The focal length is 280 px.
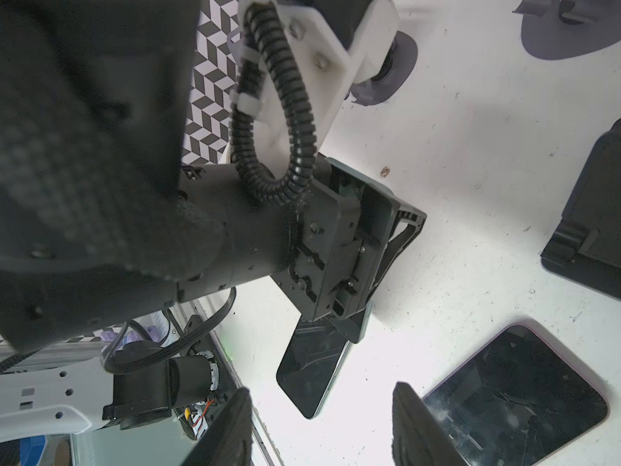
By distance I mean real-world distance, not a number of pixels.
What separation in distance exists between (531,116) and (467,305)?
6.37 inches

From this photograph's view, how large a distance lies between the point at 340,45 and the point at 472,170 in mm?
200

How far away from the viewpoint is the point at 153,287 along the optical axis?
0.330 ft

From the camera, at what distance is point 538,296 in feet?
0.69

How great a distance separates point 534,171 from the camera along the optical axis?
23.0 centimetres

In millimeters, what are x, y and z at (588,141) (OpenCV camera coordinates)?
(213, -67, 214)

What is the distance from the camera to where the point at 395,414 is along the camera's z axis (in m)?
0.08

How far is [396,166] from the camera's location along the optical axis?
12.09 inches

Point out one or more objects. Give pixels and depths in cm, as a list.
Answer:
- pink-edged phone (511, 402): 20.0 cm

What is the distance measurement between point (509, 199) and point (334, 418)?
263 millimetres

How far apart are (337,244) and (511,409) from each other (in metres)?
0.20

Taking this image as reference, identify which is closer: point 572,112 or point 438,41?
point 572,112

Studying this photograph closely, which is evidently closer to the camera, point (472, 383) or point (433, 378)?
point (472, 383)

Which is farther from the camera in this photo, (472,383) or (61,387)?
(61,387)

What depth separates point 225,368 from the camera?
39.3cm

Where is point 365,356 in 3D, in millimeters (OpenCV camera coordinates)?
(58, 121, 282)

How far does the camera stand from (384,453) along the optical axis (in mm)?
251

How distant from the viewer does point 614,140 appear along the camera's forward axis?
0.13 m
